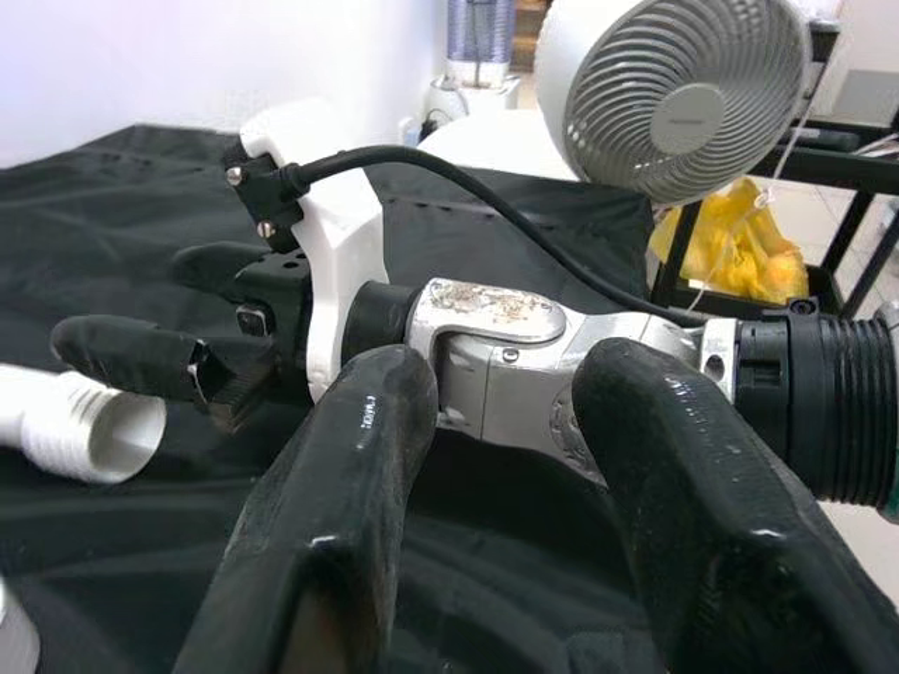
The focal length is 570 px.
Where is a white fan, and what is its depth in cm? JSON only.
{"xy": [674, 84], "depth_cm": 51.3}
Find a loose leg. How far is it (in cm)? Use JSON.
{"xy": [70, 423], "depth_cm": 22.4}
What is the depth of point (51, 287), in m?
0.359
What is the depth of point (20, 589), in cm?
20.4
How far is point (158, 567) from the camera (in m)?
0.212
